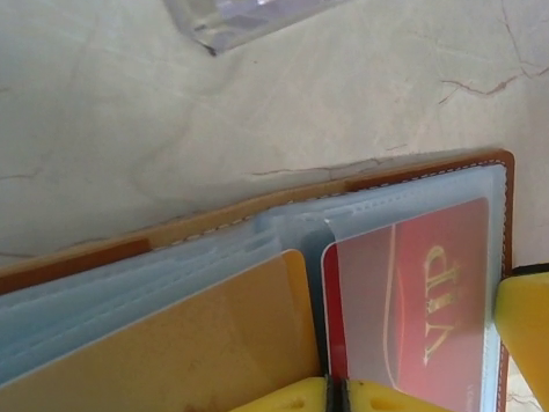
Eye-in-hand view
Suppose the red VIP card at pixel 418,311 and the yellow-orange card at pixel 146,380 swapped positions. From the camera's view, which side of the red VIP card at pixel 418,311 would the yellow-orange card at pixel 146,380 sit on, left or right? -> right
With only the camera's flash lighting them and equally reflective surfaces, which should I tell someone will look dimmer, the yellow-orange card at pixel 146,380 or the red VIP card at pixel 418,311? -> the red VIP card
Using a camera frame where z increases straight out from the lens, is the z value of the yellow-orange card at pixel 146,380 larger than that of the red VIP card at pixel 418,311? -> no
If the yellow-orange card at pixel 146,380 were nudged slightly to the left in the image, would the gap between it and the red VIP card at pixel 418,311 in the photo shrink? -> no
